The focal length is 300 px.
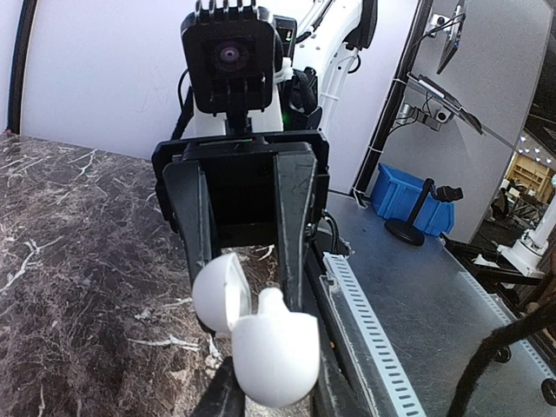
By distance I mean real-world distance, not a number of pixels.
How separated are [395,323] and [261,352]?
37.8 cm

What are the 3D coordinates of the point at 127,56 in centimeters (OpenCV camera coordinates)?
(-35.0, -37.2, 60.4)

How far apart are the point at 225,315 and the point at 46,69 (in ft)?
2.807

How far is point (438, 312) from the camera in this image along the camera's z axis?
0.424m

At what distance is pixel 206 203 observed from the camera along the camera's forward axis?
5.14 inches

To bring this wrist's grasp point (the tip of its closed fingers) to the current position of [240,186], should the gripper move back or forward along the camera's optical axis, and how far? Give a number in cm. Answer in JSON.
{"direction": "forward", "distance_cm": 6.8}

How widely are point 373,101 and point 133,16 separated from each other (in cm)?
64.9

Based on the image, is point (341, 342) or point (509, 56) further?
point (509, 56)

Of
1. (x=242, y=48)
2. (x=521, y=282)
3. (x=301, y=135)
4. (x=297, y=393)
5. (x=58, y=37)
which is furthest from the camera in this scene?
(x=521, y=282)

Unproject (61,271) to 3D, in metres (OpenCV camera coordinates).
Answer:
(-0.241, 0.071, 0.280)

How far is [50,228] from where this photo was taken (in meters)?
0.334

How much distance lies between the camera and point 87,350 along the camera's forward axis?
0.213 metres

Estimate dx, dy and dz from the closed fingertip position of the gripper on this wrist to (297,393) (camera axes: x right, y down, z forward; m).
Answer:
(0.004, -0.008, -0.028)

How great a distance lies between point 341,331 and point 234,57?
1.068 feet

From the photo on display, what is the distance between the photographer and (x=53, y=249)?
30.3 centimetres

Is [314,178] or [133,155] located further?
[133,155]

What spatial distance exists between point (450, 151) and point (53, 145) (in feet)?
4.255

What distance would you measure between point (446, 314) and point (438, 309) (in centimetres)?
2.0

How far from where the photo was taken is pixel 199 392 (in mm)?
220

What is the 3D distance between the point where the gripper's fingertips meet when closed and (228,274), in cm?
3.7

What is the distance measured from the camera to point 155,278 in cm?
33.2

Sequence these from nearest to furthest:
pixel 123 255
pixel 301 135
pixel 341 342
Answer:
pixel 301 135, pixel 341 342, pixel 123 255

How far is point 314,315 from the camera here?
0.357 m

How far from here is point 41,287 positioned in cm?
24.9

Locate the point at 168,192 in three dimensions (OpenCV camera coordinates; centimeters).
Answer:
(-4.8, -0.8, 13.4)

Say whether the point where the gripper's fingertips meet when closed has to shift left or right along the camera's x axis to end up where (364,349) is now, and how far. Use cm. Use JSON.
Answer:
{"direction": "right", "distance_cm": 10.9}

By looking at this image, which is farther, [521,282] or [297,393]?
[521,282]
